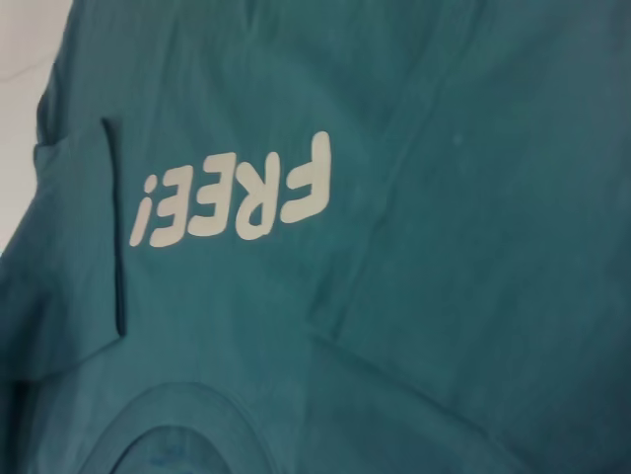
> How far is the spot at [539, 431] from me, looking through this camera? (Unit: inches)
Approx. 8 inches.
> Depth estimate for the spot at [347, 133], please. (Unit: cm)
Approx. 31 centimeters.
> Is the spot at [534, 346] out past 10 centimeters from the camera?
Yep.
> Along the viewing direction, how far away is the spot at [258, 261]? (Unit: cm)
Approx. 33 centimeters.
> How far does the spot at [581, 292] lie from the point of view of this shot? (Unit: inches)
Approx. 9 inches.
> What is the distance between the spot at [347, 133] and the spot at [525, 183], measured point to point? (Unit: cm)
Approx. 10 centimeters.
